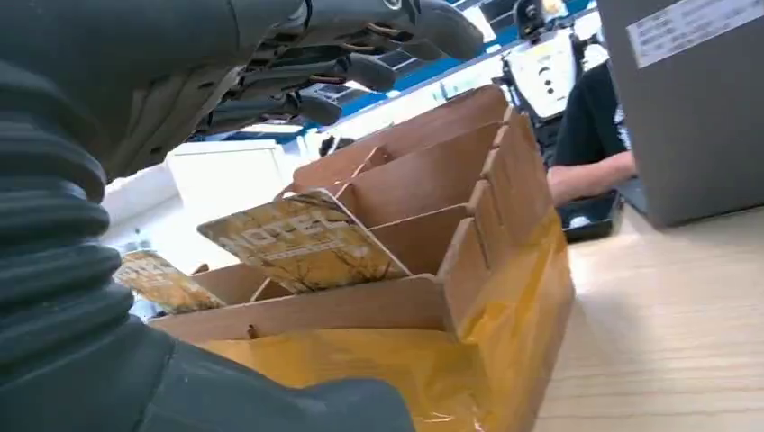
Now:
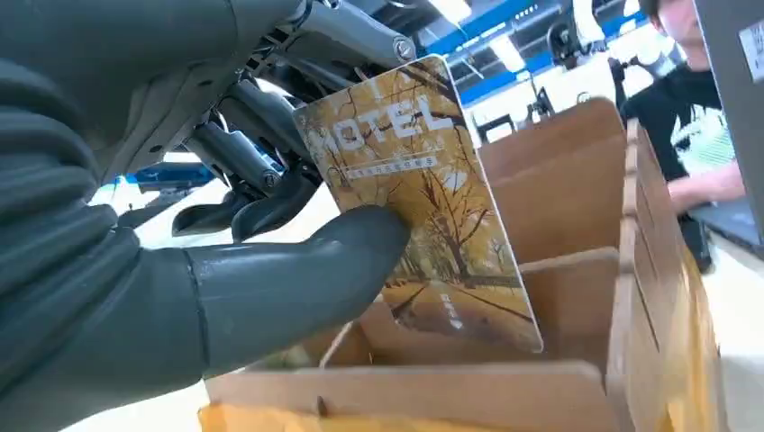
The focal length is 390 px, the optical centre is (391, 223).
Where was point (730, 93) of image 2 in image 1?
[623, 81]
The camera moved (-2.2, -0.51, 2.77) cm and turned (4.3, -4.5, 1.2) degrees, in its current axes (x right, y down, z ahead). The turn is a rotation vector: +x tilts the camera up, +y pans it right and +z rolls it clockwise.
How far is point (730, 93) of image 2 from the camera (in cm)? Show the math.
Same point in image 1: (623, 81)
Lens distortion: small
Corrected for the turn = (623, 81) rotated by (-4.3, 4.5, -1.2) degrees = (657, 102)
Disparity in x = 657 - 730 = -73 px
Pixels from centre = 657 - 391 = 266 px
Depth = (focal length × move right - pixels from centre × move ahead) / disparity = (390 × (-2.2) - 266 × 2.77) / (-73) = (-858 - 736.82) / (-73) = -1594.82 / (-73) = 21.8 cm
